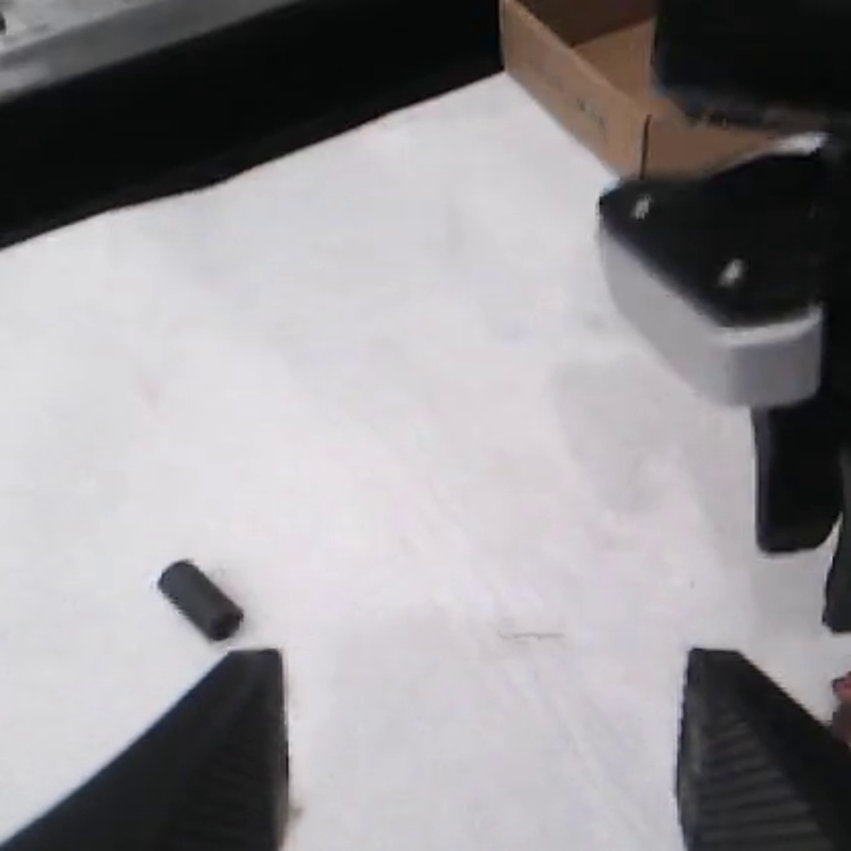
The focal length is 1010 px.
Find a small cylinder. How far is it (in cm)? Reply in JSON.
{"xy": [183, 584], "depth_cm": 40.0}
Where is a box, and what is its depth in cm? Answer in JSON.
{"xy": [633, 133], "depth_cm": 52.0}
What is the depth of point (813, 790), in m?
0.09
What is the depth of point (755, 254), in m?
0.22
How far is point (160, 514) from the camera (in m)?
0.44
